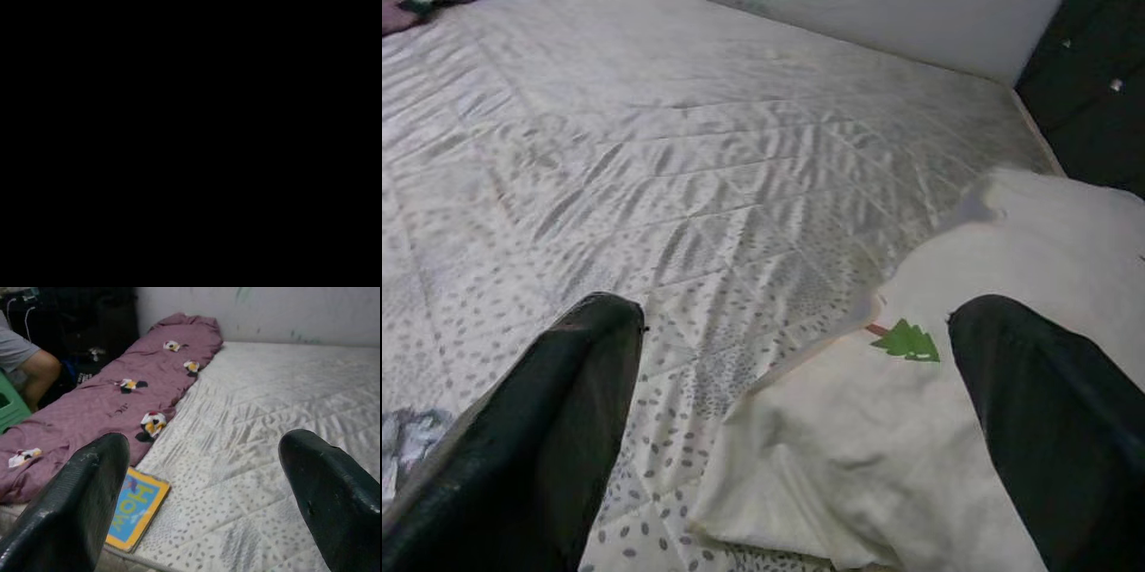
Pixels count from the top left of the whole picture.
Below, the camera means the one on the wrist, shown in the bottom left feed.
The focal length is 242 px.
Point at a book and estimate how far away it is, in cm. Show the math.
Location: (140, 513)
Endpoints: (120, 549), (150, 475)
Size in pixels = √((150 − 120)² + (549 − 475)²) = 80 px
Physical size ≈ 16.7 cm
Distance from the camera = focal length × physical size ÷ size in pixels = 242 × 16.7 ÷ 80 = 50.5 cm
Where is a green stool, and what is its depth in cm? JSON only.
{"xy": [8, 406], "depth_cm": 118.8}
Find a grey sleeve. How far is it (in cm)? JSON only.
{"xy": [22, 359], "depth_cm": 114.5}
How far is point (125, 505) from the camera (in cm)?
49.9
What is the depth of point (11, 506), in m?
0.53
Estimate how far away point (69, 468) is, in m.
0.07
